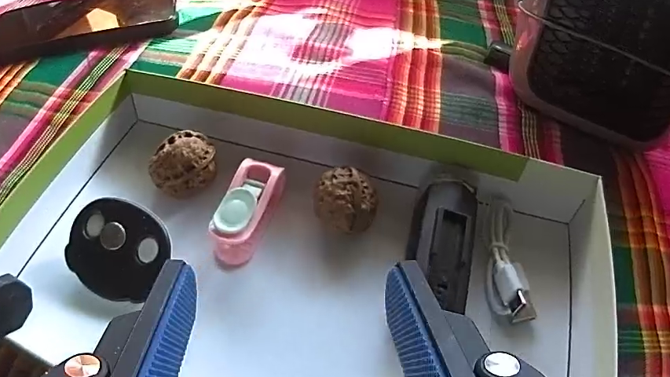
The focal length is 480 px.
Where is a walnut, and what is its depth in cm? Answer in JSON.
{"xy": [182, 164], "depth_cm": 20.6}
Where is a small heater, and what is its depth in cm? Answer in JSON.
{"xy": [624, 8], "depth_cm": 19.4}
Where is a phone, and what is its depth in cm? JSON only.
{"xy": [122, 15], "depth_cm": 32.8}
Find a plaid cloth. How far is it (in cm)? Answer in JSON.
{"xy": [400, 54], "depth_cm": 30.6}
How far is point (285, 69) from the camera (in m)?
0.293
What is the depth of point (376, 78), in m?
0.288
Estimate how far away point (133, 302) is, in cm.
17.9
